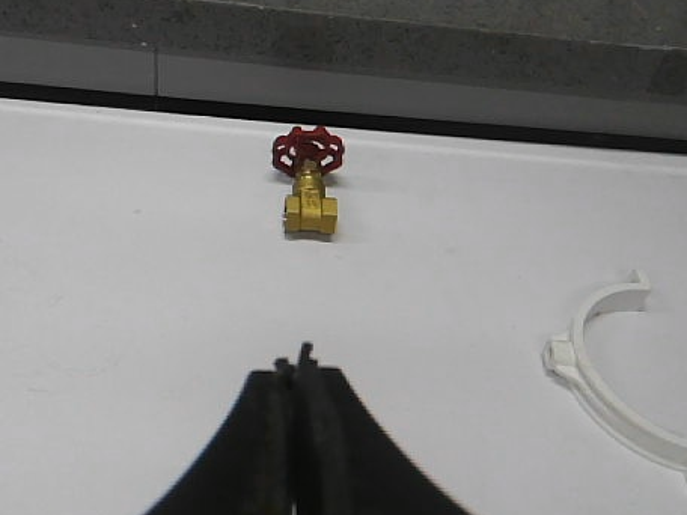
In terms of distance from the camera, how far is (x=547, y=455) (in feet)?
1.328

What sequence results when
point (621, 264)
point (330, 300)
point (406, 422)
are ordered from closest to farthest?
1. point (406, 422)
2. point (330, 300)
3. point (621, 264)

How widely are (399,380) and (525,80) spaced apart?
0.267m

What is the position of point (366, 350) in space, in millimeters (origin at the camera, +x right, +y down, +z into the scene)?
(14, 54, 436)

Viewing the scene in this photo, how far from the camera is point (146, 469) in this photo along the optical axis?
0.359 meters

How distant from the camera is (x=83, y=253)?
452 millimetres

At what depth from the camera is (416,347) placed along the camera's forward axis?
1.458ft

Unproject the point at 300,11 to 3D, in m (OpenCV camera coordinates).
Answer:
(-0.030, -0.174, 0.520)

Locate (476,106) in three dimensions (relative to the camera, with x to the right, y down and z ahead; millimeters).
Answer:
(105, -120, 596)

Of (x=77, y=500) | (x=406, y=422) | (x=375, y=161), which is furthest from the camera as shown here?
(x=375, y=161)

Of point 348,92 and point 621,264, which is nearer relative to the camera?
point 621,264

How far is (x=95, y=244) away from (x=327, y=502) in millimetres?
407

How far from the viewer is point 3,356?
390 millimetres

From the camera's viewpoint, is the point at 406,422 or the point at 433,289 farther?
the point at 433,289

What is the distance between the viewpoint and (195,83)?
56.4cm

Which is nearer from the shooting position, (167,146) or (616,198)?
(167,146)

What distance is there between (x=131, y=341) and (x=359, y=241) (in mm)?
169

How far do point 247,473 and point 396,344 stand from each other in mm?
358

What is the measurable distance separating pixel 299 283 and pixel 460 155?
19.8 cm

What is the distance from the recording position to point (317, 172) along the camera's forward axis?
1.661 feet

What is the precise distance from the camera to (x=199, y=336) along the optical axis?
1.386 feet

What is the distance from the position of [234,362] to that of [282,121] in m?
0.247

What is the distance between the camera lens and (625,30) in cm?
56.8
